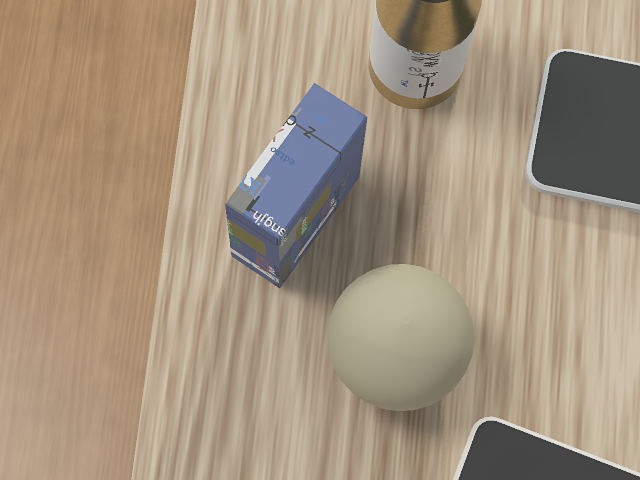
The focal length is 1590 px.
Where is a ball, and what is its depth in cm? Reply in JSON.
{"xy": [400, 337], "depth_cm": 69.0}
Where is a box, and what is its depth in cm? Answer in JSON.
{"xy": [296, 185], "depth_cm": 68.9}
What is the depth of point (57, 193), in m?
1.524
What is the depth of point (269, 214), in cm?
68.5
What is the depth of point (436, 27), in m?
0.706
